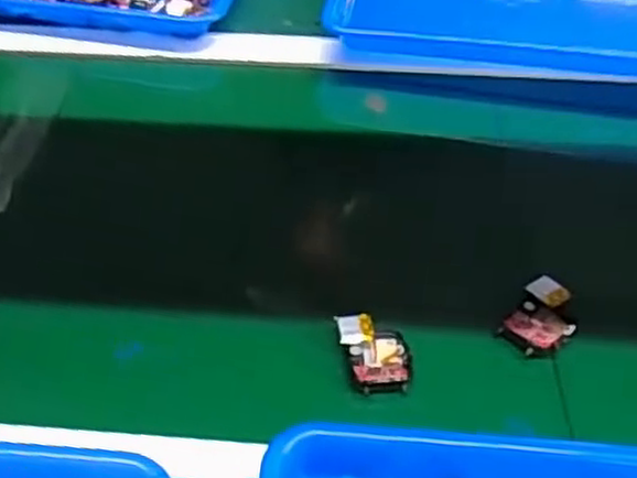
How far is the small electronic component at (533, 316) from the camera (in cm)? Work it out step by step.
Opposite edges: (566, 287), (519, 350)
Actual span ~ 5.0 cm
Apparent span = sqrt((566 - 519)**2 + (350 - 287)**2) = 79 px
Focal length ~ 780 px
Depth = focal length * actual span / apparent span = 780 * 5.0 / 79 = 49.4 cm
